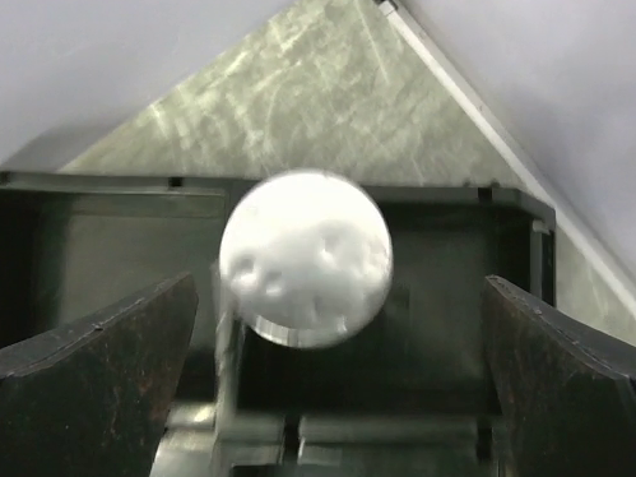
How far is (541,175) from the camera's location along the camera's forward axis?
1.067ft

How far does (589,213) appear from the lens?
0.317m

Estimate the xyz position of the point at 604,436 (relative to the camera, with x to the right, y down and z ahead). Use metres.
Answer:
(0.043, 0.030, 0.073)

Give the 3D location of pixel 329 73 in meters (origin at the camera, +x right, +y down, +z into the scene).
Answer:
(0.008, -0.111, 0.336)

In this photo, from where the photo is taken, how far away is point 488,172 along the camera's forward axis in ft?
1.047

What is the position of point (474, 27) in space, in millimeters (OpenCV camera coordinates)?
(100, -135, 310)

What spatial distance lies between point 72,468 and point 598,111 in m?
0.271

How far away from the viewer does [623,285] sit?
30.9 cm

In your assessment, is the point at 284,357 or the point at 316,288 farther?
the point at 284,357

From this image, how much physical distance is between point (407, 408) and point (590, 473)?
23.9 cm

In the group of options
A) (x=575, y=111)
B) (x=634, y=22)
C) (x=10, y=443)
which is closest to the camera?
(x=10, y=443)

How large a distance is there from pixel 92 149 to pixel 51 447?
0.296m

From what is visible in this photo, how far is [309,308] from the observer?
163 millimetres

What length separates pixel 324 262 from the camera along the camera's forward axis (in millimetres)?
164

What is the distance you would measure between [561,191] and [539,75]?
0.279 feet

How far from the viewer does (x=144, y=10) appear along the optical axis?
10.82 inches

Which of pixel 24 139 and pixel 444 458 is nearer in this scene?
pixel 444 458

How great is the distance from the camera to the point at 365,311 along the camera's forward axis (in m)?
0.163

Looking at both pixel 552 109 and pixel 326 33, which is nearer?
pixel 552 109

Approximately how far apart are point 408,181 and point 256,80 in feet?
0.404

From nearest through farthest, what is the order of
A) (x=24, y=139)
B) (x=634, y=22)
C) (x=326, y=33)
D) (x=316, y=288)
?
(x=316, y=288) < (x=634, y=22) < (x=24, y=139) < (x=326, y=33)

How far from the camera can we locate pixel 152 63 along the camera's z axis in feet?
1.026

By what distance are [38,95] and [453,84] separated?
25.1 cm
